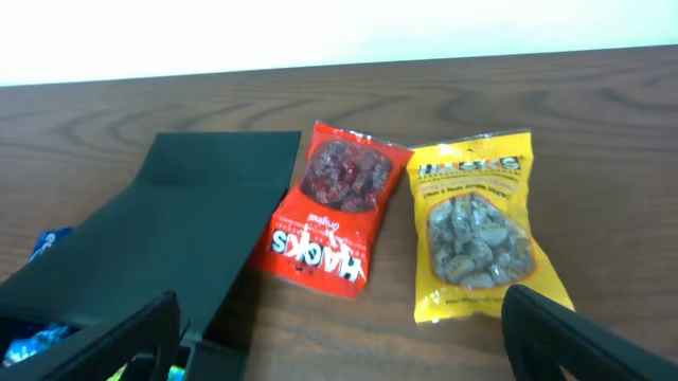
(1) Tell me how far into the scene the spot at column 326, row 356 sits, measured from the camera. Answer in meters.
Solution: 0.280 meters
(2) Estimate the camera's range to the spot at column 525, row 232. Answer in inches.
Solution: 10.7 inches
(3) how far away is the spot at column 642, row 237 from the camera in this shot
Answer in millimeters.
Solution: 282 millimeters
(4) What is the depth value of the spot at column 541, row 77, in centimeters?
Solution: 38.8 centimeters
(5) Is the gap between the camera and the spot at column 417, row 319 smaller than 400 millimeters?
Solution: yes
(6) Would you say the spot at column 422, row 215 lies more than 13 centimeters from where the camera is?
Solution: yes
